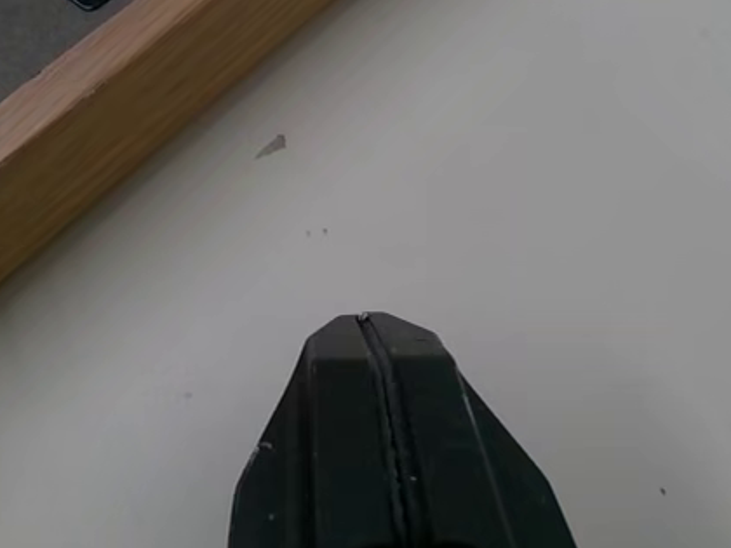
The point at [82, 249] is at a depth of 12 cm.
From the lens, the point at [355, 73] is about 14 cm away.
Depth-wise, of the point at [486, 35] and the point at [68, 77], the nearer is the point at [68, 77].
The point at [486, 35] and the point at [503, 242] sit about 5 cm from each other.
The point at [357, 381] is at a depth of 7 cm.
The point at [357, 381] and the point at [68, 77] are 7 cm apart.
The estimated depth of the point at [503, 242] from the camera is 12 cm.
